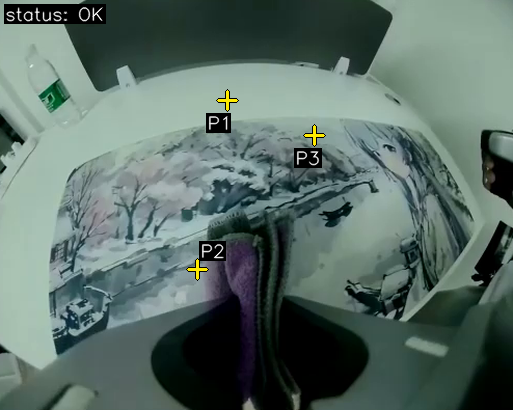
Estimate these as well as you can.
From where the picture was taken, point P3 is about 8.5 inches away.
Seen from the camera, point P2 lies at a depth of 4.8 inches.
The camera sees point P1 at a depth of 9.7 inches.
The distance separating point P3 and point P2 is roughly 8.9 inches.
